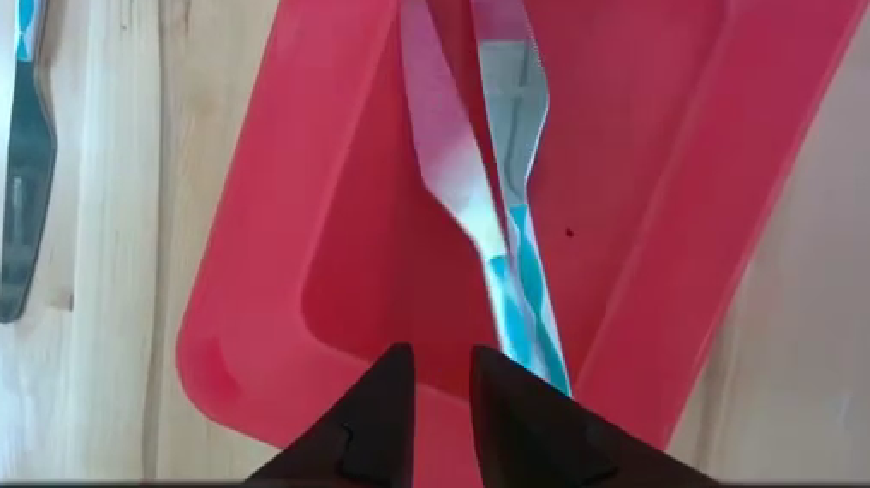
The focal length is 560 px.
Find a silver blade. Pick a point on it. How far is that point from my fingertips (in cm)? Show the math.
Where the fingertips would meet: pixel (443, 367), depth ~ 11.0 cm
Silver blade: pixel (31, 151), depth ~ 22.7 cm
Forward = object depth - fingertip depth = 22.7 - 11.0 = 11.7 cm
Right of the fingertips ~ -15.9 cm
Down from the fingertips ~ -6.8 cm
Straight-line distance = sqrt(forward**2 + right**2 + down**2) = sqrt(11.7**2 + (-15.9)**2 + (-6.8)**2) = 20.9 cm
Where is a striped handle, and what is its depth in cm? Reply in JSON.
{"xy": [28, 31], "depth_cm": 22.0}
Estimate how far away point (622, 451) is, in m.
0.064
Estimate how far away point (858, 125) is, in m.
0.172
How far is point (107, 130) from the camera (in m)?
0.221
